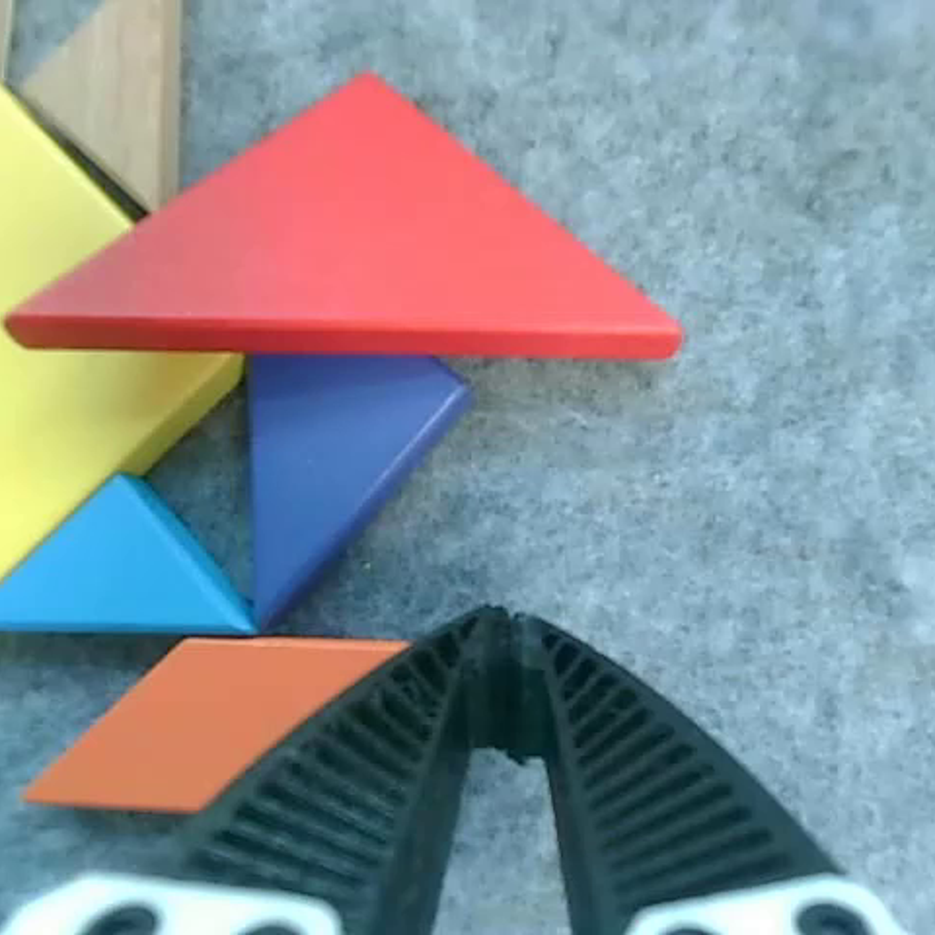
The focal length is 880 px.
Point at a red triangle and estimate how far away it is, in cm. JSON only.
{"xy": [339, 244], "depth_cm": 12.9}
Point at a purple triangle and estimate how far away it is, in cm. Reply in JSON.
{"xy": [332, 452], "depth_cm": 13.2}
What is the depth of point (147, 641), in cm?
14.0
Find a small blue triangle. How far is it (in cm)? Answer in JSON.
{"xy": [106, 567], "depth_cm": 13.3}
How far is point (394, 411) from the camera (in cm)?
13.3
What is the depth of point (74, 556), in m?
0.13
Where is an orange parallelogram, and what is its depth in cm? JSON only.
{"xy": [201, 723], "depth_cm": 12.7}
